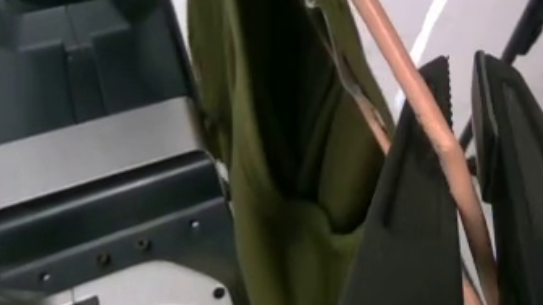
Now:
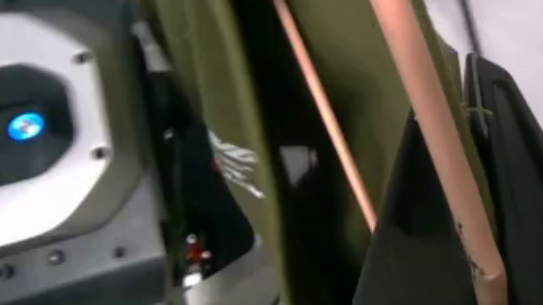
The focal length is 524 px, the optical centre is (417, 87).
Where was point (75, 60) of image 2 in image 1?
[211, 297]
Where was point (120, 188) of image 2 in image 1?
out of view
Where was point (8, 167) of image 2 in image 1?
out of view
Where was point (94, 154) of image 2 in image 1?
out of view
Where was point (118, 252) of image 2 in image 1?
out of view
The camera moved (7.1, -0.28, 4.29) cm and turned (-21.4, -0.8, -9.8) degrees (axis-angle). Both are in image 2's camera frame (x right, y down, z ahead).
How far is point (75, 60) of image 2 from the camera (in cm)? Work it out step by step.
Match in image 1: (211, 297)
Lens distortion: small
With the camera's turn undone = (211, 297) rotated by (21.4, 0.8, 9.8) degrees = (217, 57)
Parallax in x = 217 - 75 = 142 px
Pixels from centre = 217 - 417 = -200 px
Depth = (focal length * move right - pixels from centre * move ahead) / parallax = (524 * 7.1 - (-200) * 4.29) / 142 = (3720.4 - (-858)) / 142 = 4578.4 / 142 = 32.2 cm
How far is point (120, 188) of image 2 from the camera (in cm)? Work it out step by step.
Match in image 1: out of view, so can't triangulate
Depth ≈ 31.5 cm
